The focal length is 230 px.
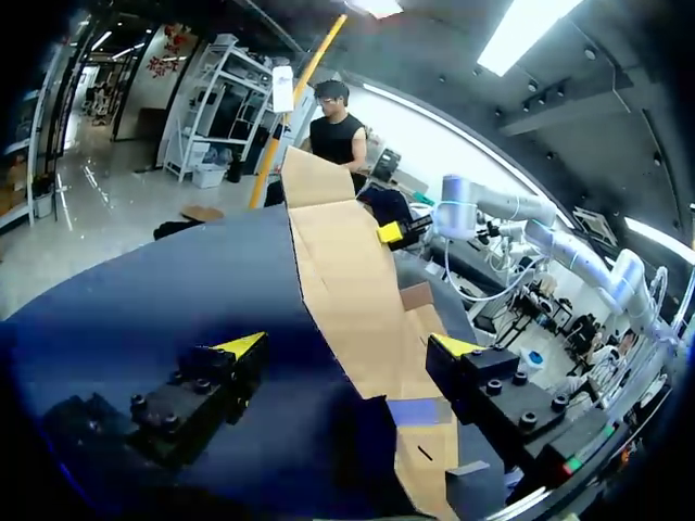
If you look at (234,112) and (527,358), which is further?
(234,112)

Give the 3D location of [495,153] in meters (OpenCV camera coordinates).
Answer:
(3.023, -2.096, 3.702)

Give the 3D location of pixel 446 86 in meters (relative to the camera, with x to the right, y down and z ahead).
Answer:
(1.918, -3.324, 3.311)

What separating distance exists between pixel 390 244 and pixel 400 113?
488.5 centimetres

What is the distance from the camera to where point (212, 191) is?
7.787 ft

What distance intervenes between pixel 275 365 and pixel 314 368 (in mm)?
50

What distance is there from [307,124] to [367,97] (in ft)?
4.926

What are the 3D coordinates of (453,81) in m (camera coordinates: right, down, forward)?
(1.897, -3.160, 2.978)

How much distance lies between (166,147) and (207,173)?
875 millimetres

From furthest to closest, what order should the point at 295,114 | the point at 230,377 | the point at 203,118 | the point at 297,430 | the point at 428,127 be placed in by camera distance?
the point at 428,127 → the point at 295,114 → the point at 203,118 → the point at 297,430 → the point at 230,377

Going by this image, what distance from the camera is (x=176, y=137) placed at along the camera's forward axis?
2011mm

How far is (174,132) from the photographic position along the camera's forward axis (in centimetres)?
199.3

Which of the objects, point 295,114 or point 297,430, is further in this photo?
point 295,114

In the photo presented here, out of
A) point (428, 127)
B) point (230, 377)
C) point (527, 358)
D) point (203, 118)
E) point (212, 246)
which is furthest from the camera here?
point (428, 127)

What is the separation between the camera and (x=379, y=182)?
4.242m

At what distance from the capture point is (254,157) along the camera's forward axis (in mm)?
3406

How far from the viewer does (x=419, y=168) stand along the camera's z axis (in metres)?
4.391

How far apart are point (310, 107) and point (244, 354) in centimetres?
486.9

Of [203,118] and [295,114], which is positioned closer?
[203,118]

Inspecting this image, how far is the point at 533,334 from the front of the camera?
326.0 centimetres

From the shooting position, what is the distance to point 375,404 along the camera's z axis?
244 millimetres

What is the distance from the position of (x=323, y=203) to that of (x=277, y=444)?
240 millimetres

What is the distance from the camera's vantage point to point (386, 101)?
4.120 m
